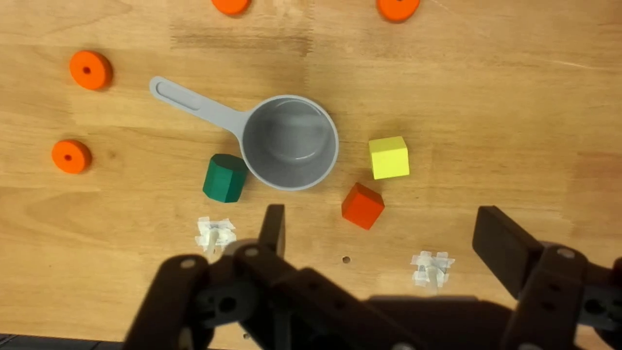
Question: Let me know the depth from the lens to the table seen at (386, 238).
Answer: 403 mm.

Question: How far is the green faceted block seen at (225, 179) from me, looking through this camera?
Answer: 346 mm.

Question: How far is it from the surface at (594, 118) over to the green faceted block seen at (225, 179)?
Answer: 364 mm.

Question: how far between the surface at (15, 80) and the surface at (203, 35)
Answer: 200 mm.

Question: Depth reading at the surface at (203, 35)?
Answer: 336 mm.

